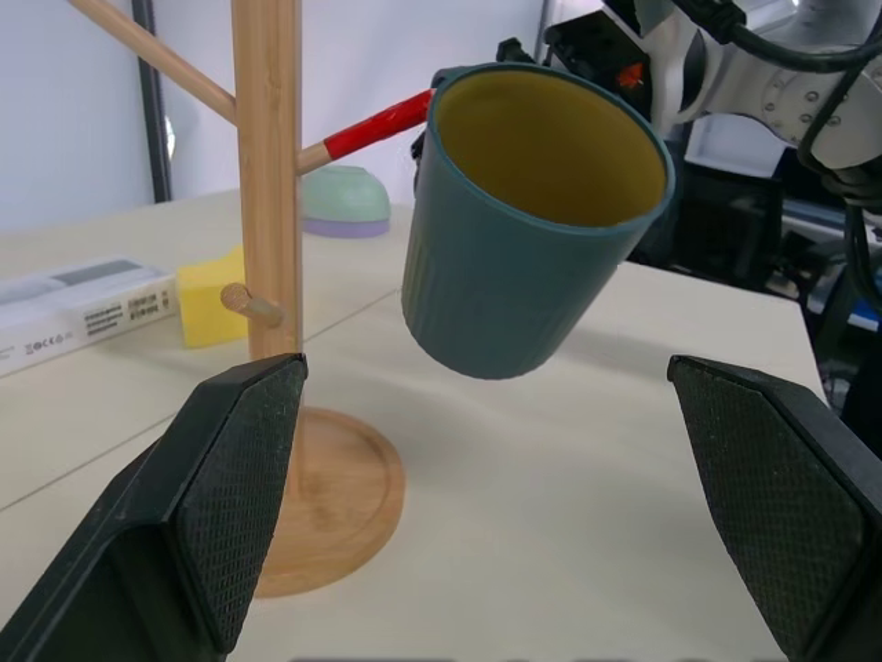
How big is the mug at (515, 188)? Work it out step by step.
Actual size ≈ 12.1 cm
Endpoints: (408, 328), (595, 86)
Size in the image = √((595 − 408)² + (328 − 86)²) = 306 px
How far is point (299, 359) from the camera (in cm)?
9.8
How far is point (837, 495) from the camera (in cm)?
6.0
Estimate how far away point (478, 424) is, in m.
0.351
